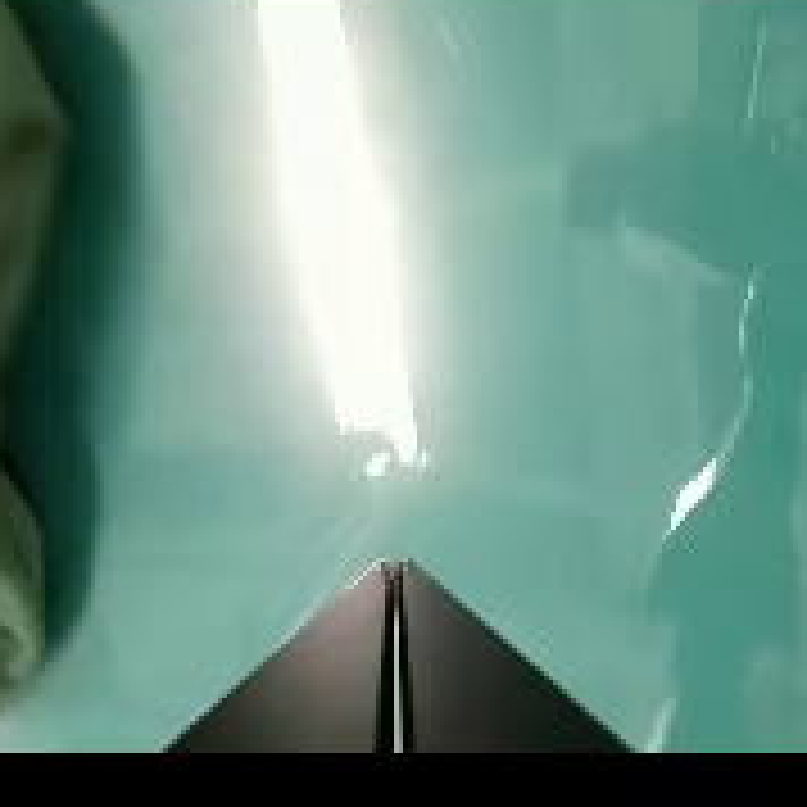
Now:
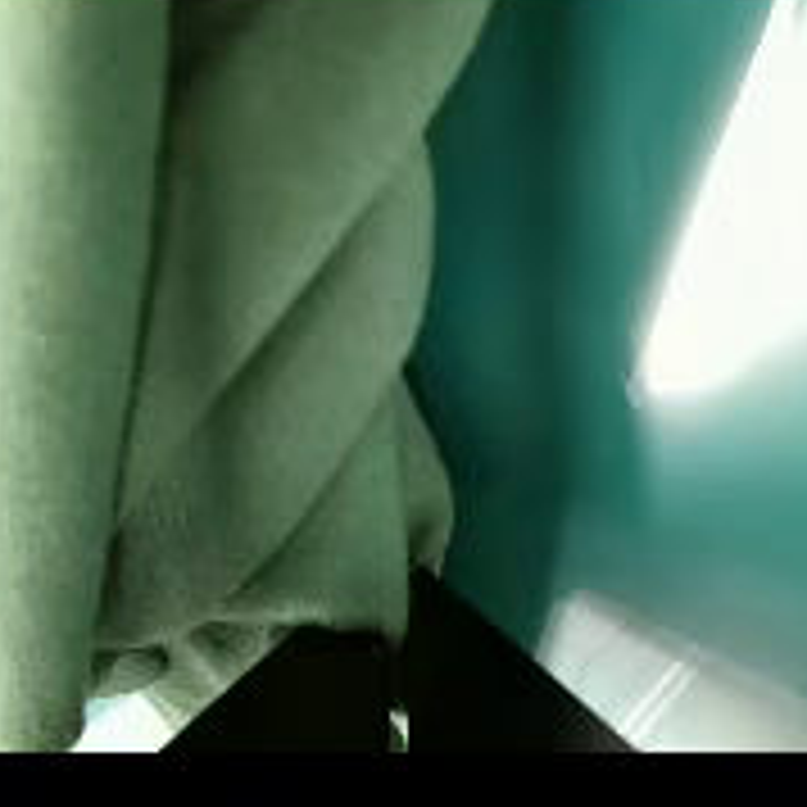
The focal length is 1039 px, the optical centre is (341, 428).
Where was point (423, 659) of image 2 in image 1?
on the gripper
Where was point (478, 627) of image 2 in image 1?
on the gripper
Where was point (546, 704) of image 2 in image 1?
on the gripper
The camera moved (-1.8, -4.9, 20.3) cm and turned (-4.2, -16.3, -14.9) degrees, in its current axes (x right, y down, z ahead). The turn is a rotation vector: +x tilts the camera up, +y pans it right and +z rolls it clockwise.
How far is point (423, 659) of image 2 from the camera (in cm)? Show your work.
In image 1: it moves with the camera, so can't triangulate
Depth ~ 13.1 cm
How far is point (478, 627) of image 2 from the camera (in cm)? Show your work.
In image 1: it moves with the camera, so can't triangulate
Depth ~ 13.7 cm
